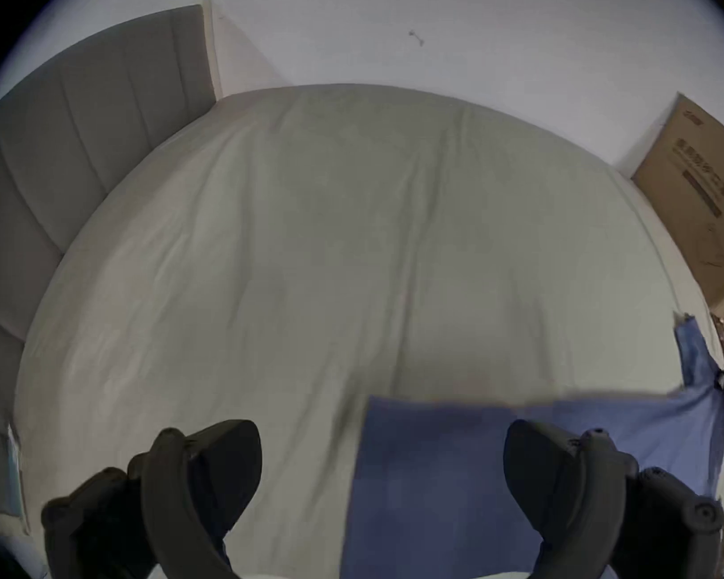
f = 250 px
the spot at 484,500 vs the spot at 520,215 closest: The spot at 484,500.
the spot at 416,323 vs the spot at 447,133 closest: The spot at 416,323.
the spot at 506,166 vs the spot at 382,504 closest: The spot at 382,504.
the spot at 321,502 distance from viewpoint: 108 mm.
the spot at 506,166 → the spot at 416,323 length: 324 mm.
